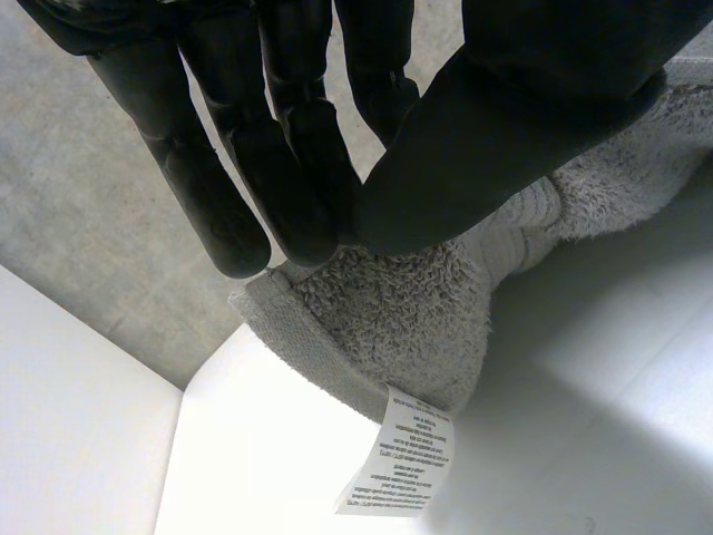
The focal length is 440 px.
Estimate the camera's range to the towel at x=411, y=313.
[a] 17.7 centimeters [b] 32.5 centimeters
a
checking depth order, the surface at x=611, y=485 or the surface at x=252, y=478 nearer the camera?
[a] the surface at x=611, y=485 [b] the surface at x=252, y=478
a
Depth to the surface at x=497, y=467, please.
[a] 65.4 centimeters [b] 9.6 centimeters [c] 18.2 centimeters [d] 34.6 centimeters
c
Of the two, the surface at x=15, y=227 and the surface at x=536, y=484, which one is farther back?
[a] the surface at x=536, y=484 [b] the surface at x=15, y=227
b
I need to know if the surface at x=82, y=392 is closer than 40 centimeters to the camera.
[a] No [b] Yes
a
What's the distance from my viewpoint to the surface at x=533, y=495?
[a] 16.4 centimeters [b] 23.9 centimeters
a
